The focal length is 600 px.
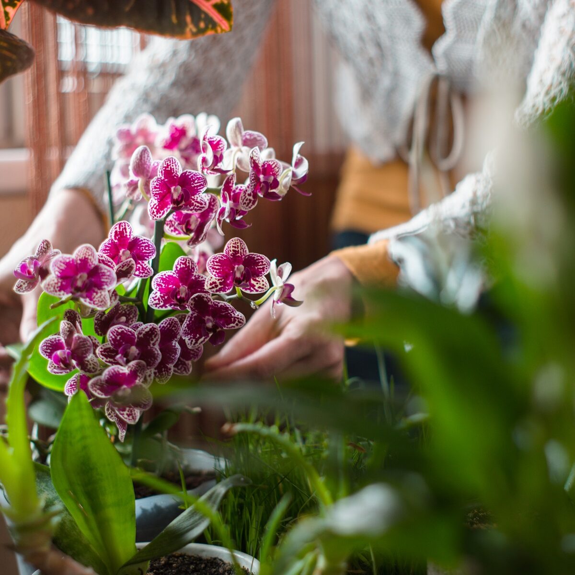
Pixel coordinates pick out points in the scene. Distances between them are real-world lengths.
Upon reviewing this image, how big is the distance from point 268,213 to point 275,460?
1.08m

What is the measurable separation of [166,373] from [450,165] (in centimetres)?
73

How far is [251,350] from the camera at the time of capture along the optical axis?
0.49 metres

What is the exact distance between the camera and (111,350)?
33cm

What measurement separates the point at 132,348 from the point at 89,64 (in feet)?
3.35

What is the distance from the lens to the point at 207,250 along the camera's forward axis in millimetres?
463

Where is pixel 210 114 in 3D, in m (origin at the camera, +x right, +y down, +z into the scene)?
(-0.11, -0.24, 0.84)

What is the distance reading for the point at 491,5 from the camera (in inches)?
29.4

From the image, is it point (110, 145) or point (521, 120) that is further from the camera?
point (110, 145)

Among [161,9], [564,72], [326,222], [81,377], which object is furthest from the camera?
[326,222]

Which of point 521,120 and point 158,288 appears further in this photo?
point 521,120

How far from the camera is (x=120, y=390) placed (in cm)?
32

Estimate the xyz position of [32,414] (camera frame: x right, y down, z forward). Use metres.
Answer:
(-0.18, 0.09, 0.43)

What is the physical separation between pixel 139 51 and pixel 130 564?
42.8 inches

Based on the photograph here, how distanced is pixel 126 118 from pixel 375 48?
1.56 feet

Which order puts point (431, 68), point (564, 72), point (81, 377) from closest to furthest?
point (81, 377)
point (564, 72)
point (431, 68)

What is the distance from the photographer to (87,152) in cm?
67

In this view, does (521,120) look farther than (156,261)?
Yes

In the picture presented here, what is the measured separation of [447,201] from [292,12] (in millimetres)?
1115

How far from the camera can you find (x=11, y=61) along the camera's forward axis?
0.38 m

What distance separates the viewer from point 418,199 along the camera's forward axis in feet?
3.00

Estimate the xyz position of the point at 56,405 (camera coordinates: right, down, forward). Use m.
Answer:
(-0.17, 0.08, 0.43)

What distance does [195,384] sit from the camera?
0.20 meters
